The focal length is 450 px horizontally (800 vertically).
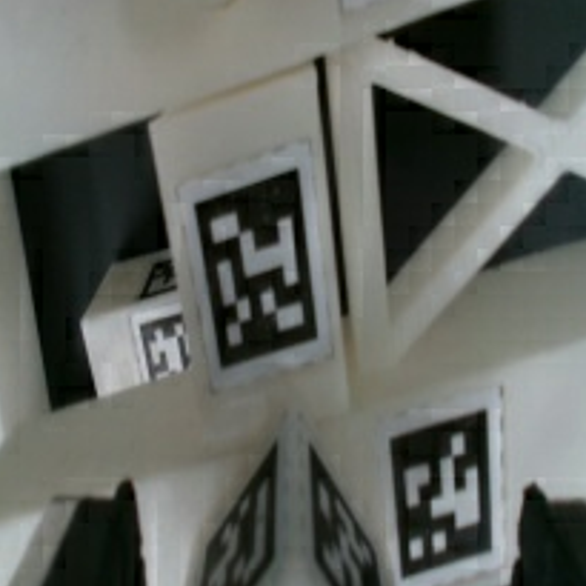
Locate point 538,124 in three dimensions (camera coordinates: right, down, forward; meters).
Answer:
(0.045, -0.017, 0.082)

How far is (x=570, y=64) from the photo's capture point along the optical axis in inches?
6.72

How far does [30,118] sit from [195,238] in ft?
0.09

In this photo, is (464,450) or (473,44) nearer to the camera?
(464,450)

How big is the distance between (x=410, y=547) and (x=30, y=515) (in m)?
0.08

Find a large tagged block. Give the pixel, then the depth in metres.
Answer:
(255, 261), 0.080 metres

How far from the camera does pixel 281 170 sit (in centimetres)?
7.7

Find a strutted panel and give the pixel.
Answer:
(475,175)

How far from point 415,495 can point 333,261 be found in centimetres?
3.2

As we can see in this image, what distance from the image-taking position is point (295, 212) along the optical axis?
79mm

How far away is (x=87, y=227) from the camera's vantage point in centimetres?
18.4

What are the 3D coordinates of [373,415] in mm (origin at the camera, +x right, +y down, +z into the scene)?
(15, 13, 85)

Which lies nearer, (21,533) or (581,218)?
(21,533)

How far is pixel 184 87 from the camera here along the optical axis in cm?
7.5

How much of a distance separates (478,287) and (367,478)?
0.04 m

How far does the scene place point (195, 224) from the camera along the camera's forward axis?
0.258 feet

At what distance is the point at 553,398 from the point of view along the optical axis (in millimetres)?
85

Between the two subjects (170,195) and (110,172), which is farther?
(110,172)

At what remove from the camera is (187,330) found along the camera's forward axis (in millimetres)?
82
